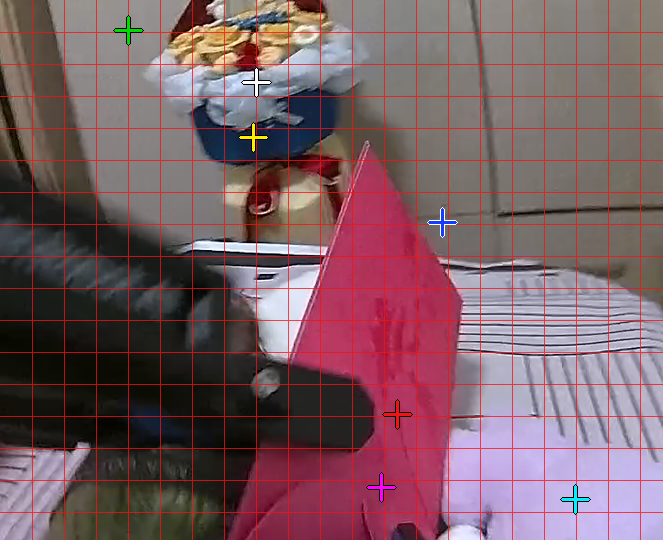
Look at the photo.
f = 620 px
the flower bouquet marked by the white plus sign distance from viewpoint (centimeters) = 74.0
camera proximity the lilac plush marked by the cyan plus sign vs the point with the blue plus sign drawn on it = lilac plush marked by the cyan plus sign
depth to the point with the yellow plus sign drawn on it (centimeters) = 79.5
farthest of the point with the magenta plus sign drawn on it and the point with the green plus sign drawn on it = point with the green plus sign drawn on it
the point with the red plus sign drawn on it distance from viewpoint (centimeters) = 19.3
